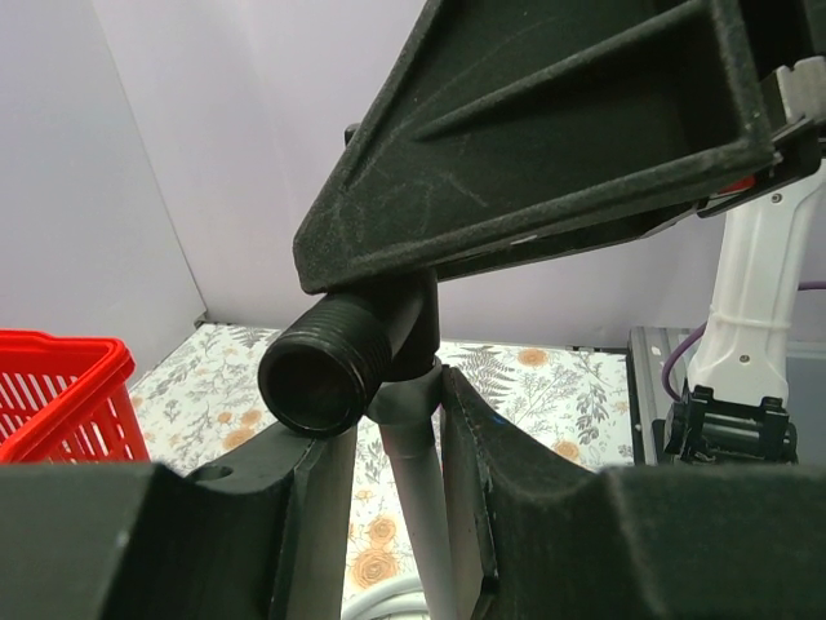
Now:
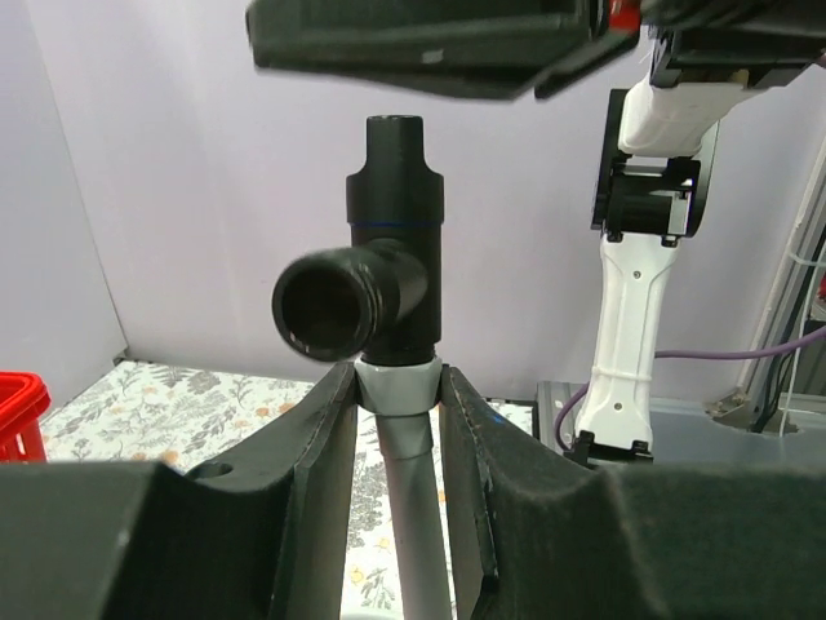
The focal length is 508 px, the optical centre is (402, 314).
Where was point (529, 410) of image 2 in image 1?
[623, 358]
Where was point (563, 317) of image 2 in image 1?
[660, 254]
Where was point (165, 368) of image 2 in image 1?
[243, 329]
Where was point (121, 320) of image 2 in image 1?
[199, 284]
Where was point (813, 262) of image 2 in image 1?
out of view
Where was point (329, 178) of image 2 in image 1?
hidden
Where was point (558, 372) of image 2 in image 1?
[655, 311]
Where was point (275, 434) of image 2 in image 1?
on the gripper
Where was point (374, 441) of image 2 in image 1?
hidden
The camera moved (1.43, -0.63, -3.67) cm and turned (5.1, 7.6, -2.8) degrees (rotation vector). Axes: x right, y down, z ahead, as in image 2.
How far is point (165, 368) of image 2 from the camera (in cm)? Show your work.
In image 1: (243, 329)
Lens distortion: small
With the camera's turn undone = (243, 329) rotated by (-5.1, -7.6, 2.8) degrees = (162, 367)
Disparity in x = 162 − 165 = -3 px, too small to triangulate
Depth by eye ≈ 86.9 cm
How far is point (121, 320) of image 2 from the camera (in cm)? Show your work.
In image 1: (199, 284)
Lens distortion: small
With the camera's turn undone = (199, 284) rotated by (-5.1, -7.6, 2.8) degrees = (117, 317)
Disparity in x = 117 − 121 = -4 px, too small to triangulate
Depth by eye ≈ 91.1 cm
